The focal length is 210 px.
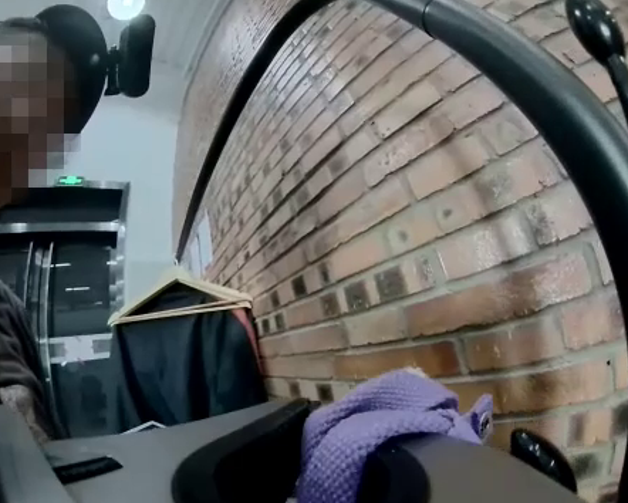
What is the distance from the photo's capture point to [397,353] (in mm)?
301

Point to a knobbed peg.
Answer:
[600, 27]

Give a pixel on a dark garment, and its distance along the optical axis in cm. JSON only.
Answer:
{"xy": [182, 357], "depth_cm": 51.2}

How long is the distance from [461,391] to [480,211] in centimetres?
24.1

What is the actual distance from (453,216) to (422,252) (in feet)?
0.214

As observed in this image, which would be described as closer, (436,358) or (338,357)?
(436,358)

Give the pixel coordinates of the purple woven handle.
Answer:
(377, 417)

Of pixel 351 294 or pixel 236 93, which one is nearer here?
pixel 236 93

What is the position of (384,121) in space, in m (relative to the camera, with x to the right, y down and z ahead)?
(0.122, -0.232, 0.353)

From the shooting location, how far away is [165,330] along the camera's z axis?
54.4cm

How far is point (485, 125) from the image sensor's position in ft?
0.767

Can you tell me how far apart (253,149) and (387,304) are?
0.674 m

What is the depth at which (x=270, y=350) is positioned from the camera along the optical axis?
570mm

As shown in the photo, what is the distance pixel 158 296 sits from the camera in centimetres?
58.9

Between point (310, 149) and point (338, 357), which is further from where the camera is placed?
point (310, 149)

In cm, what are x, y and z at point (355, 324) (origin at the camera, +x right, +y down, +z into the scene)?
(7.6, 13.0, 36.6)

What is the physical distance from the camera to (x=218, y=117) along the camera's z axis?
113.2 centimetres

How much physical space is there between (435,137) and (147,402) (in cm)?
88.6

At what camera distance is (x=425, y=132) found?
298mm

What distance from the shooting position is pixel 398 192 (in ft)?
1.076
